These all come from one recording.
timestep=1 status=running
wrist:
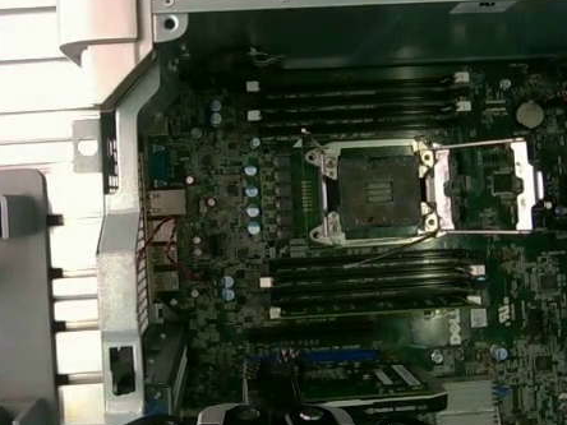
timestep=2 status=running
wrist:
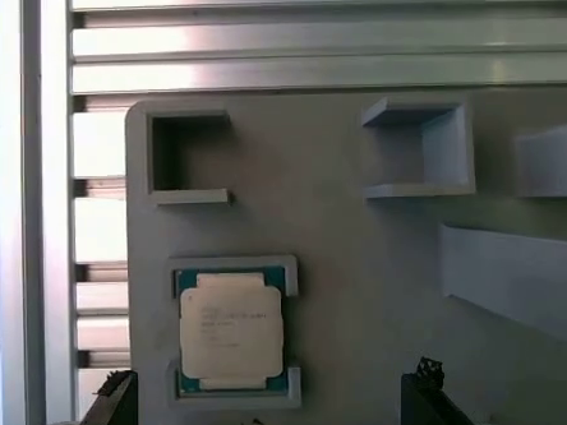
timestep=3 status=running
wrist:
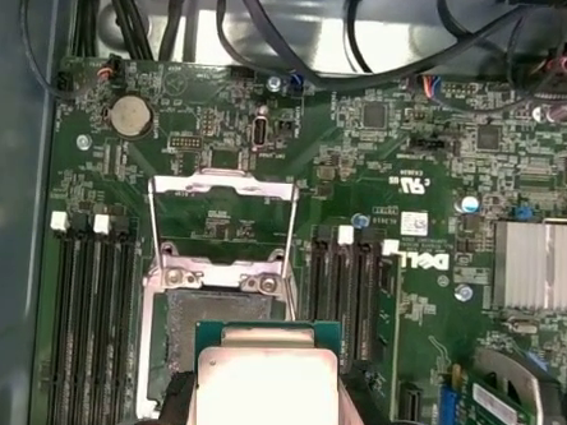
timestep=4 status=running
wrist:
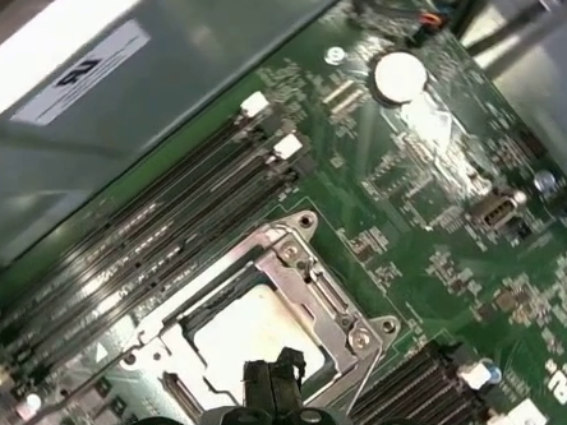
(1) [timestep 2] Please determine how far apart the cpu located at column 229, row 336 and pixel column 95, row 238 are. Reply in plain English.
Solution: The distance of the cpu located at column 229, row 336 from pixel column 95, row 238 is about 78 millimetres.
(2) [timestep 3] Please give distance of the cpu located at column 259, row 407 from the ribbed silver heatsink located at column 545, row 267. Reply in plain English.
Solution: The cpu located at column 259, row 407 and the ribbed silver heatsink located at column 545, row 267 sit about 170 millimetres from each other.
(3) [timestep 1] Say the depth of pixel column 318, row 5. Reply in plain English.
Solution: Looking through the camera, pixel column 318, row 5 is about 214 millimetres away.
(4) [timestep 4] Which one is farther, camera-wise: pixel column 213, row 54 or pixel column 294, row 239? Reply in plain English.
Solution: Between pixel column 213, row 54 and pixel column 294, row 239, the more distant from the lens is pixel column 294, row 239.
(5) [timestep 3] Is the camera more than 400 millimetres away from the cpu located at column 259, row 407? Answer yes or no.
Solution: no
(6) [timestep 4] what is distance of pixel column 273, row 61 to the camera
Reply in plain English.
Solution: The distance between the lens and pixel column 273, row 61 is 208 millimetres.
